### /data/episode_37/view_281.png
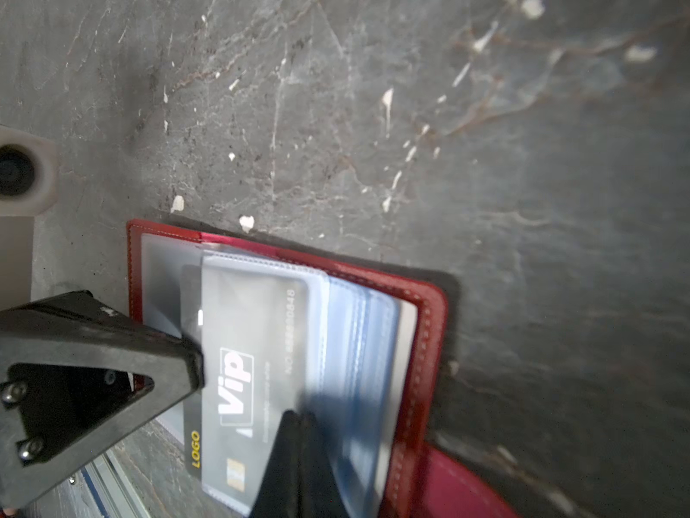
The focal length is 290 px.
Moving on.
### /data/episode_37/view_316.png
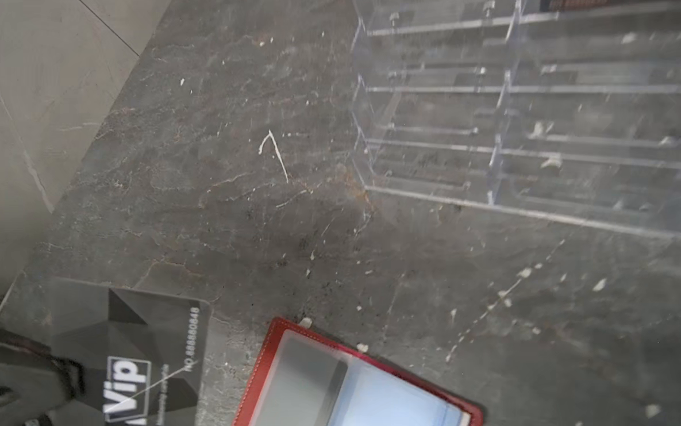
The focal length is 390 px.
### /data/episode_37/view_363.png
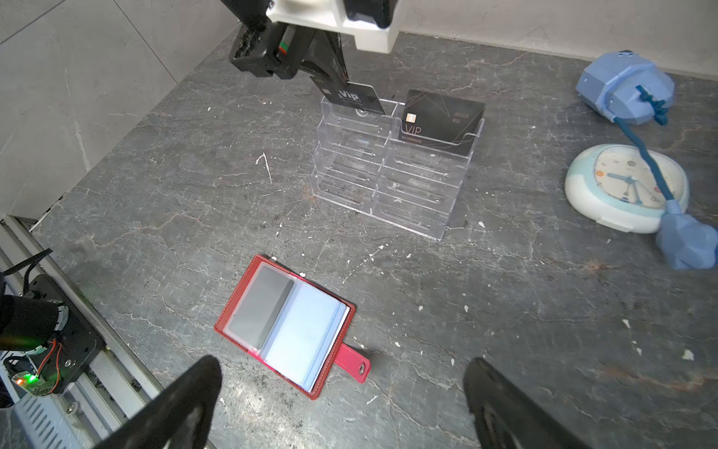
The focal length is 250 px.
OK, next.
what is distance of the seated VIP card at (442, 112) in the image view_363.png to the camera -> 0.288 m
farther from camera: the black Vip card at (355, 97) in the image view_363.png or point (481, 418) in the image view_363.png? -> the black Vip card at (355, 97) in the image view_363.png
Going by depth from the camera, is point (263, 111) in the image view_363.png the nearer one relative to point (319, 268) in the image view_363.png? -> no
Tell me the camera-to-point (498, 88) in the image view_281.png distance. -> 0.072 m
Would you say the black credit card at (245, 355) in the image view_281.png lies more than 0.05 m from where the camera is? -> yes
